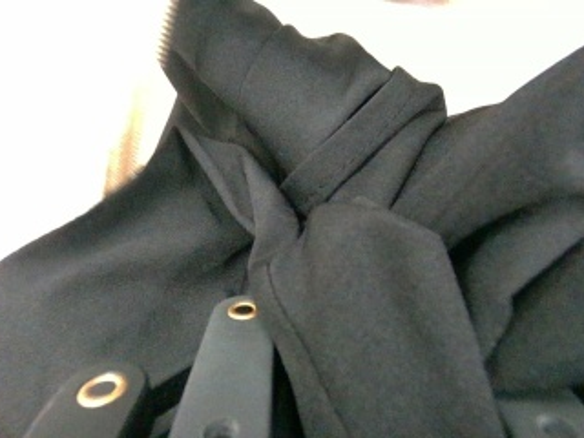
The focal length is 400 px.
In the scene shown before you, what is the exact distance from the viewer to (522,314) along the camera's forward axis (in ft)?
0.210

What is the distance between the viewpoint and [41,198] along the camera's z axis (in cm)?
22.8

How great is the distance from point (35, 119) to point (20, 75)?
3.9 centimetres

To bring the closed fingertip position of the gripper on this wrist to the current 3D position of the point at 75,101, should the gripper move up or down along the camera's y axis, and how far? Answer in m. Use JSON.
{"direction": "up", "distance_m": 0.083}

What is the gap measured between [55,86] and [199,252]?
190 millimetres

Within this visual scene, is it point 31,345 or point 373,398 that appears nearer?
point 373,398

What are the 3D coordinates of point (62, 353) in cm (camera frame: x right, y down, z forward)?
(-7.1, 4.2, 12.5)

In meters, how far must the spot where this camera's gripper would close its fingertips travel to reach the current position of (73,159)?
0.195

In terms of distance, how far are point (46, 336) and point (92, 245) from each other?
0.040 m

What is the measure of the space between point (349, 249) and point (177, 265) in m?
0.092

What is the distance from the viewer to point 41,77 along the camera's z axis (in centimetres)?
26.3

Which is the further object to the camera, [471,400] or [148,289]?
[148,289]

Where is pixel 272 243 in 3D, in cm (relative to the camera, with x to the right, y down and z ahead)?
(-0.4, 0.6, 9.3)

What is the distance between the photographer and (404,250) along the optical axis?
70mm

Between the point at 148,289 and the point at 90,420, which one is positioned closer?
the point at 90,420

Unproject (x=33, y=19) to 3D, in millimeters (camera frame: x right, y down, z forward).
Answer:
(-183, -142, 285)

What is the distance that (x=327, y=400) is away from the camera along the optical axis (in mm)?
63

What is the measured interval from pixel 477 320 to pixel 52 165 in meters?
0.248

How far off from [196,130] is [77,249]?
6.7 centimetres

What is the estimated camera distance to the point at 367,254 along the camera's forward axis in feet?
0.234

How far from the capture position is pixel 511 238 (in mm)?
70

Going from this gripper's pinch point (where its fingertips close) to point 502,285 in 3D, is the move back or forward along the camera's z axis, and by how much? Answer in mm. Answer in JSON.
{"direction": "back", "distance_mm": 48}

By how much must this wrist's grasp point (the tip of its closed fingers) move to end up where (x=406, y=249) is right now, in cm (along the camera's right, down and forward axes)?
(0.7, -0.2, -4.3)

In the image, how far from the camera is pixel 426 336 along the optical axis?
6.1cm

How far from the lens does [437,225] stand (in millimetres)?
79
